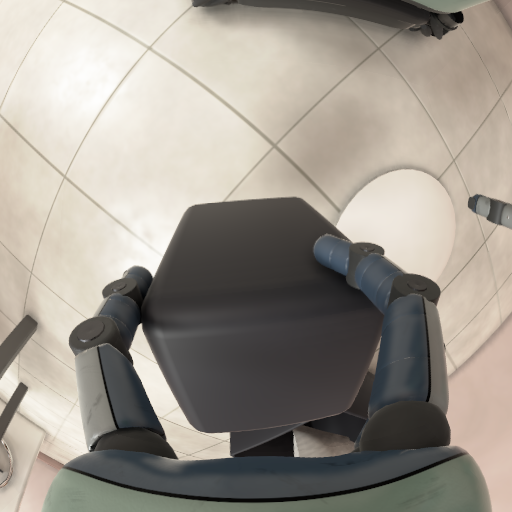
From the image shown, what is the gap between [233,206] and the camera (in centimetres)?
22.3

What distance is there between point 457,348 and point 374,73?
39.10 inches

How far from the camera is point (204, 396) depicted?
0.122 meters

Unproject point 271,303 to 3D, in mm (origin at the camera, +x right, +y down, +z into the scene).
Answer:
(6, 20, 103)

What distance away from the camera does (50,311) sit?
1.723 feet

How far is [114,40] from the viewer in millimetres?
285

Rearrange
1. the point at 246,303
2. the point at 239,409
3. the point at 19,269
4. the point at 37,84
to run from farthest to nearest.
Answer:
the point at 19,269 > the point at 37,84 > the point at 239,409 > the point at 246,303

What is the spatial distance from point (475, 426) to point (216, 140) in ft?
4.312

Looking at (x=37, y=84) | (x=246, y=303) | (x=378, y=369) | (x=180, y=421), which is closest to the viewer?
(x=378, y=369)

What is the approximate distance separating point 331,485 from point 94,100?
54.4cm

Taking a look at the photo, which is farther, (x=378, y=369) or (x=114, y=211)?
(x=114, y=211)

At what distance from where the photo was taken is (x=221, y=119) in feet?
1.241

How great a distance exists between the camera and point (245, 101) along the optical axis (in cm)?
36.7

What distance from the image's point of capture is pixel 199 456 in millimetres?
943

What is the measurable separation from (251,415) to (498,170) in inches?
31.66

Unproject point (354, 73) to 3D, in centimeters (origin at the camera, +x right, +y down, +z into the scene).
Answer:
(18.0, -33.3, 34.7)

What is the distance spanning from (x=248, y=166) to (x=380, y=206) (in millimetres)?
261

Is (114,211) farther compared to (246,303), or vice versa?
(114,211)

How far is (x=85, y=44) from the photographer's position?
0.906 ft

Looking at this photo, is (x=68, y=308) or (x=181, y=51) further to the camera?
(x=68, y=308)

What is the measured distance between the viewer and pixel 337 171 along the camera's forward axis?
42.8 centimetres

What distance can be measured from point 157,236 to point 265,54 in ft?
1.287

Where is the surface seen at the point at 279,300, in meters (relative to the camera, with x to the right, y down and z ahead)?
(0.010, 0.019, 0.104)
